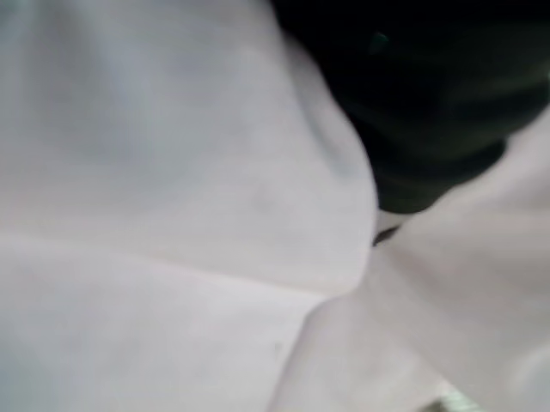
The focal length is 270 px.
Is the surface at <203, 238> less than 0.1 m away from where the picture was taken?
yep
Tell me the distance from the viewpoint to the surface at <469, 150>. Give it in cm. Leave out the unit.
6.7
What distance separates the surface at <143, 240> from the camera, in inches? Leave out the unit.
2.8
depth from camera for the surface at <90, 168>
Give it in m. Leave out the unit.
0.063
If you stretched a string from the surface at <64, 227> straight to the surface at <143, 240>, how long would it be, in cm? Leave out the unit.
1.8
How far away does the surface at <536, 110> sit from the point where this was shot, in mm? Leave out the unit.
72
